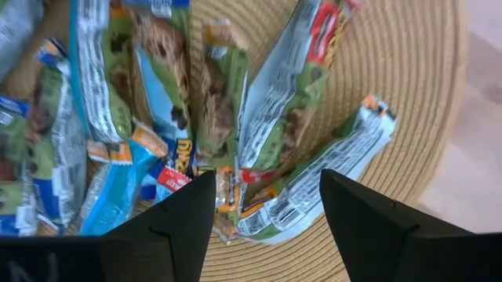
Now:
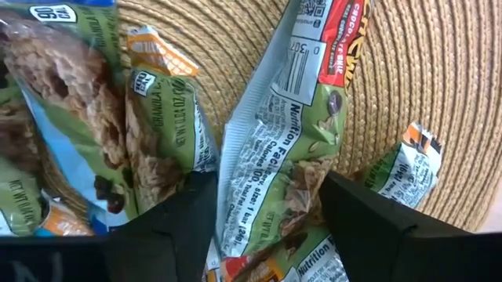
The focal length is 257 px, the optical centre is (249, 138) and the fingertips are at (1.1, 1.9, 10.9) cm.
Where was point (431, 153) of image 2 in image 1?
[386, 119]
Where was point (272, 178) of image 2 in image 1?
[276, 120]
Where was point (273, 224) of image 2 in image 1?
[274, 151]
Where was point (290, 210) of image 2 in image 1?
[286, 144]
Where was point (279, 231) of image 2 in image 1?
[278, 158]
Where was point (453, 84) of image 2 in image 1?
[408, 74]
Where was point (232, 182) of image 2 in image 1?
[250, 123]
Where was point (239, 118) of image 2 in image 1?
[259, 84]
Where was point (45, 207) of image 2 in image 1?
[133, 126]
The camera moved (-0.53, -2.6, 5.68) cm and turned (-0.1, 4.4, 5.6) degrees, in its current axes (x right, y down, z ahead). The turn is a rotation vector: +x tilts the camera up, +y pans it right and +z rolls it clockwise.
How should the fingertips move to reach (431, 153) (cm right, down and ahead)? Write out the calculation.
Match in image 1: (386, 119)
Lens distortion: small
With the camera's turn undone = (386, 119) rotated by (0.1, -4.4, -5.6) degrees = (359, 107)
Disparity in x = 359 - 431 = -72 px
Pixels from centre = 359 - 249 = 110 px
Depth = (focal length * move right - pixels from centre * move ahead) / disparity = (257 * (-0.53) - 110 * 5.68) / (-72) = (-136.21 - 624.8) / (-72) = -761.01 / (-72) = 10.6 cm
Right of the camera = (x - centre x) * depth / focal length = (431 - 249) * 10.6 / 257 = 7.5 cm
Down from the camera = (y - centre y) * depth / focal length = (153 - 138) * 10.6 / 257 = 0.6 cm
From the fingertips = (right, down, depth) - fingertips = (7.5, 0.6, 10.6) - (1.1, 1.9, 10.9) = (6.4, -1.3, -0.3) cm
Between the fingers? no
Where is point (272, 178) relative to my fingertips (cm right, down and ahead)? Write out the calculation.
Match in image 1: (276, 120)
Lens distortion: small
With the camera's turn undone = (276, 120) rotated by (0.1, -4.4, -5.6) degrees = (254, 118)
Disparity in y = 118 - 178 = -60 px
Pixels from centre = 118 - 138 = -20 px
Depth = (focal length * move down - pixels from centre * move ahead) / disparity = (257 * (-2.6) - (-20) * 5.68) / (-60) = (-668.2 - (-113.6)) / (-60) = -554.6 / (-60) = 9.2 cm
Right of the camera = (x - centre x) * depth / focal length = (272 - 249) * 9.2 / 257 = 0.8 cm
Down from the camera = (y - centre y) * depth / focal length = (178 - 138) * 9.2 / 257 = 1.4 cm
From the fingertips = (right, down, depth) - fingertips = (0.8, 1.4, 9.2) - (1.1, 1.9, 10.9) = (-0.3, -0.5, -1.7) cm
Between the fingers? yes
